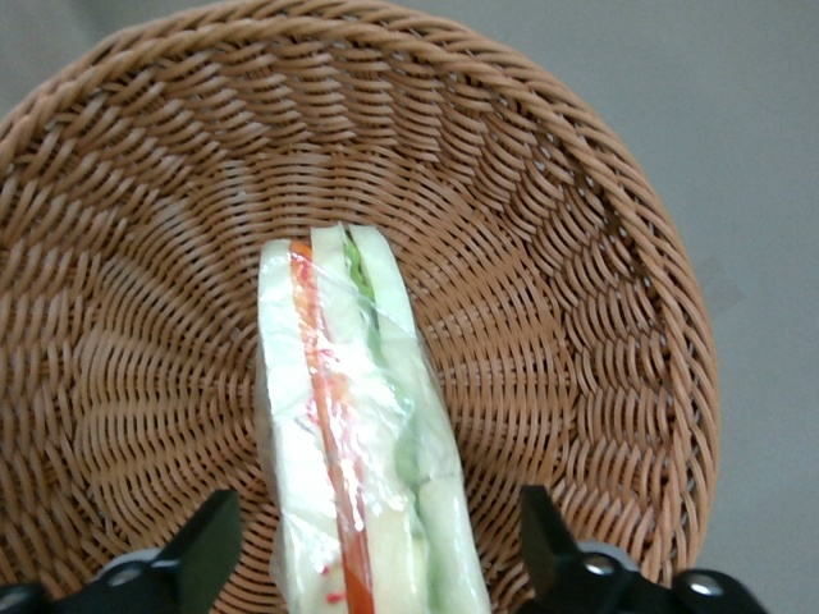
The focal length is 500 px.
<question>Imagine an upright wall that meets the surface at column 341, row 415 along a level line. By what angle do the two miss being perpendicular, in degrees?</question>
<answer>28°</answer>
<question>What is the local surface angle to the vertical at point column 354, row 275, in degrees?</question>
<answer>46°</answer>
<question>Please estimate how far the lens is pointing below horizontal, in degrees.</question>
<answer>88°</answer>
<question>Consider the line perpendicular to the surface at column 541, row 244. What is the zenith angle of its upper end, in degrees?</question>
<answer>65°</answer>
